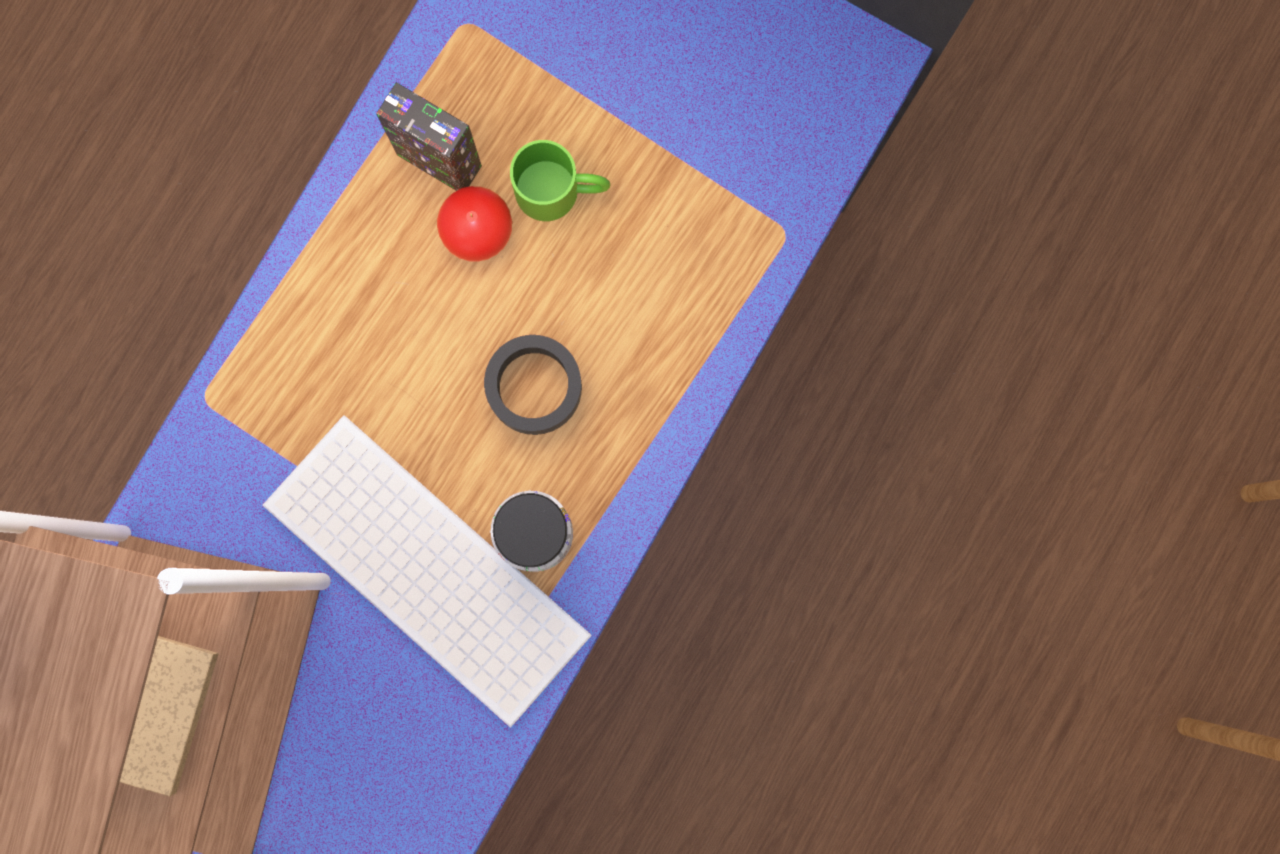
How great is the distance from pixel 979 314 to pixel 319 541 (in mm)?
1287

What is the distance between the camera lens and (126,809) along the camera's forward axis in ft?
4.926

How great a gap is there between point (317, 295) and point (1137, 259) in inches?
56.61

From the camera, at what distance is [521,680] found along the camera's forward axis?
1.820 metres

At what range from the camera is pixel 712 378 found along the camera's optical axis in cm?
186.7

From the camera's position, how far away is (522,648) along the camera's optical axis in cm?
182.3

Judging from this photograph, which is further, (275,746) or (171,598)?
(275,746)

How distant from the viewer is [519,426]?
5.939 feet

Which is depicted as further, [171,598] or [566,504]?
[566,504]

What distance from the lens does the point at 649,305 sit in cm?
187.3

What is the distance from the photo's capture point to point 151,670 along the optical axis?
1490 millimetres

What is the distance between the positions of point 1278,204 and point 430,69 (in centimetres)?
151.4

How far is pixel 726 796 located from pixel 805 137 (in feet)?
3.821

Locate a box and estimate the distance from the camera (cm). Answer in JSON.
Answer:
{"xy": [429, 138], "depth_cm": 171.3}

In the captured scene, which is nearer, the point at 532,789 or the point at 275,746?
the point at 275,746

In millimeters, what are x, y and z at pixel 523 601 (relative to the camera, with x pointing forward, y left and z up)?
(1825, 125, -187)

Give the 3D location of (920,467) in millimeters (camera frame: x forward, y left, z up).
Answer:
(2689, -442, -64)

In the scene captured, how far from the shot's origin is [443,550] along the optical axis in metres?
1.831

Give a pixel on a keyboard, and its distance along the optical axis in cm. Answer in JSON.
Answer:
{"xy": [427, 570], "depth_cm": 182.9}
